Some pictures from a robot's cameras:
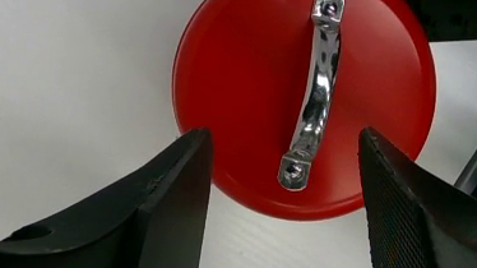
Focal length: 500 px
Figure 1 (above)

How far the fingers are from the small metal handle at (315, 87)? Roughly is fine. Measured at the fingertips, my distance to the small metal handle at (315, 87) is 0.03 meters.
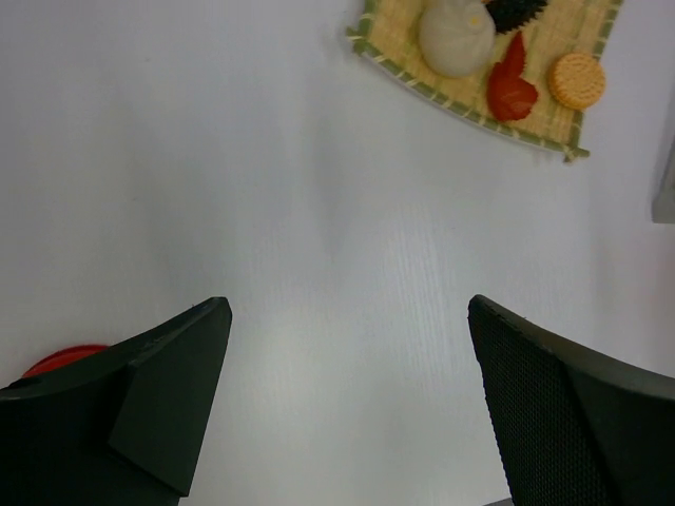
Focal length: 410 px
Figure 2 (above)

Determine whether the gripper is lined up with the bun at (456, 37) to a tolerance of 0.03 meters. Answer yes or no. no
